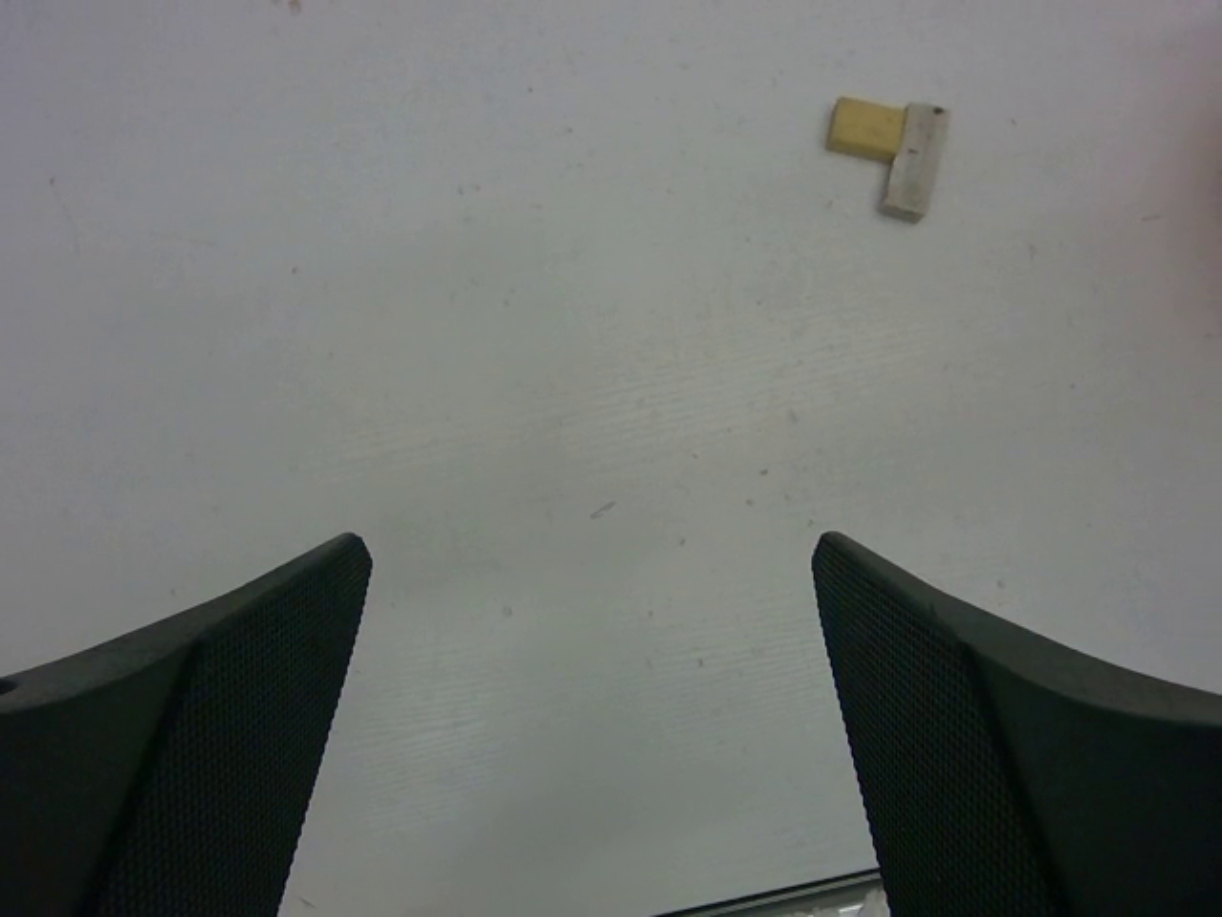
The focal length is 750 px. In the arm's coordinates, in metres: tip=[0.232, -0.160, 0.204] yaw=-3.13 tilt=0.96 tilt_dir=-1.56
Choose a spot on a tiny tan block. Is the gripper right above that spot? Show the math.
Tiny tan block: at (867, 128)
Where the gripper would land: (599, 568)
Gap right in the image ≈ 0.125 m
Gap up in the image ≈ 0.206 m
Image right, in the arm's axes = (cos(yaw), sin(yaw)) = (cos(-3.13), sin(-3.13)) = (-1.000, -0.012)
Image up, in the arm's axes = (-sin(yaw), cos(yaw)) = (0.012, -1.000)
Move = gap right · image right + gap up · image up = 0.125 · (-1.000, -0.012) + 0.206 · (0.012, -1.000) = (-0.123, -0.207) m
Target = tip + move = (0.232, -0.160) + (-0.123, -0.207) = (0.109, -0.367) m
Length of the move = √((-0.123)² + (-0.207)²) = 0.241 m
Lined up (within 0.02 m)? 0.241 ≥ 0.02, so no
